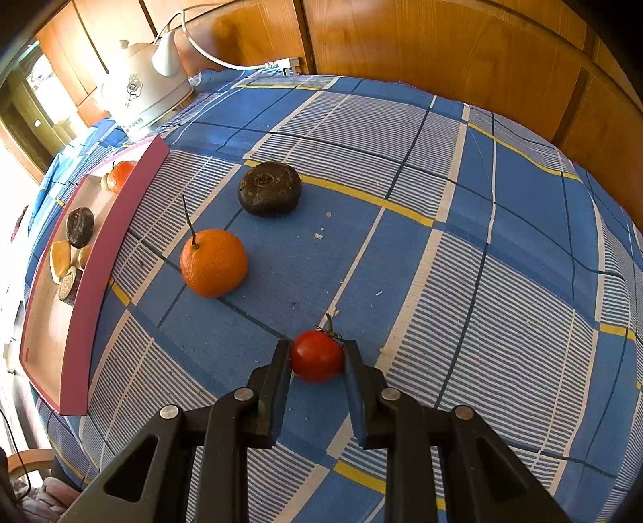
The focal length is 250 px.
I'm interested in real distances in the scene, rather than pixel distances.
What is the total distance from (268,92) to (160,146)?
156 millimetres

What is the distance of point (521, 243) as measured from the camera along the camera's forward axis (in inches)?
5.24

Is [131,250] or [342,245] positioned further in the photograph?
[131,250]

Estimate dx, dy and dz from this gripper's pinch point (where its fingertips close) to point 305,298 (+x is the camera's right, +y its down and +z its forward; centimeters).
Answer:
(-0.8, -2.6, 1.2)

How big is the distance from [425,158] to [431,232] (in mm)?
76

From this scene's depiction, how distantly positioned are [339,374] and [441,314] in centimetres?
6.5

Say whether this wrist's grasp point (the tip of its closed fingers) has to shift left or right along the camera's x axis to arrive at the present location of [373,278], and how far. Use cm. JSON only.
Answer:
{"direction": "right", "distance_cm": 3.1}

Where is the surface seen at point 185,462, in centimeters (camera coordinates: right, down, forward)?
(-4.0, 5.6, 5.2)

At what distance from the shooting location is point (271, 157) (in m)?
0.194

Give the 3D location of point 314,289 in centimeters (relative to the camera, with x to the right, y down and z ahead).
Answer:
(-0.1, 0.5, 14.3)

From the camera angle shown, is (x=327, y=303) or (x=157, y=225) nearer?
(x=327, y=303)

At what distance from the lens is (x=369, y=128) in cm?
19.6

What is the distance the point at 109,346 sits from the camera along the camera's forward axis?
0.138 metres

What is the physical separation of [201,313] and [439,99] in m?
0.323

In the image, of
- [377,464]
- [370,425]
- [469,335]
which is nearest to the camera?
[370,425]

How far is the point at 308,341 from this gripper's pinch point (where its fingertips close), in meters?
0.021

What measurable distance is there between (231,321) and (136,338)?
0.081 meters

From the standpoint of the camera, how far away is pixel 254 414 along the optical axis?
0.231ft

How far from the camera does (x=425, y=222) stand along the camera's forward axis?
14.9 centimetres

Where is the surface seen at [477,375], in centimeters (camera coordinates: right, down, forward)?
(8.9, 5.2, 10.9)

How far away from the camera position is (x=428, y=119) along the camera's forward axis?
0.193 m

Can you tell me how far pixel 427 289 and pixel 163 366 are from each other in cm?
17.1

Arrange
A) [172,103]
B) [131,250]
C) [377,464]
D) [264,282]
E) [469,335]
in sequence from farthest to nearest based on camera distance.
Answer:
1. [172,103]
2. [131,250]
3. [264,282]
4. [469,335]
5. [377,464]

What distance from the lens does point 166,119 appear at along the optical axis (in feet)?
0.924

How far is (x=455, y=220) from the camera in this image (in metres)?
0.147

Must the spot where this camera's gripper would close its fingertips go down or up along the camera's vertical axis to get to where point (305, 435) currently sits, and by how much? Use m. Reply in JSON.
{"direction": "down", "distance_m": 0.043}

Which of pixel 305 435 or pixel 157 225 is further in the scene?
pixel 157 225
